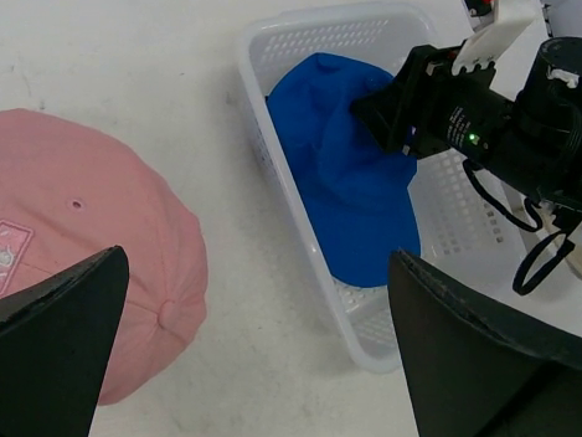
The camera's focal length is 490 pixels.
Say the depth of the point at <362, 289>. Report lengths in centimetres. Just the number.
56.2

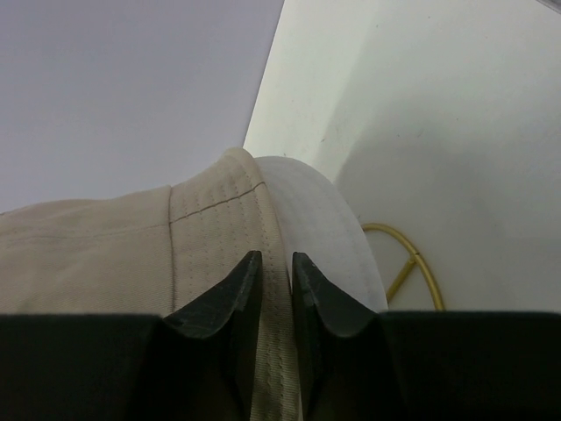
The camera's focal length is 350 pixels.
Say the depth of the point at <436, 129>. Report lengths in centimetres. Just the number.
21.4

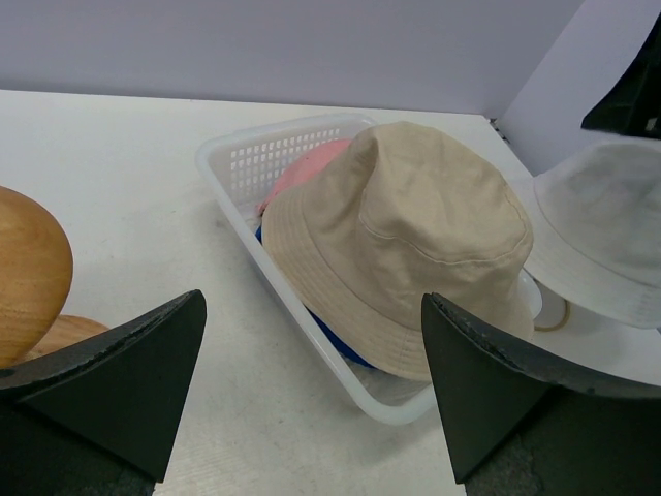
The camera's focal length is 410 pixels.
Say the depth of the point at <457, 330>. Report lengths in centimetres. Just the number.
10.9

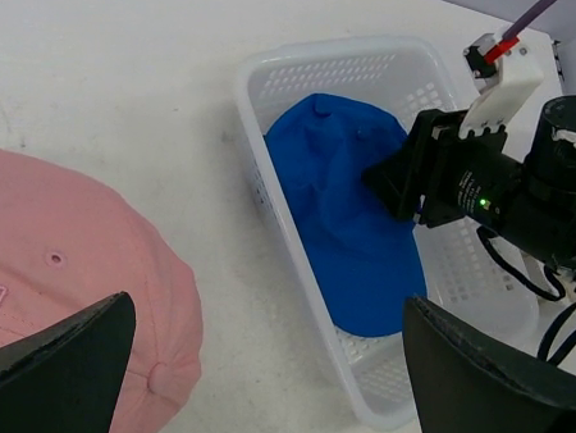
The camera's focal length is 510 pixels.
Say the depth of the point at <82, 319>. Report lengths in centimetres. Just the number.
11.7

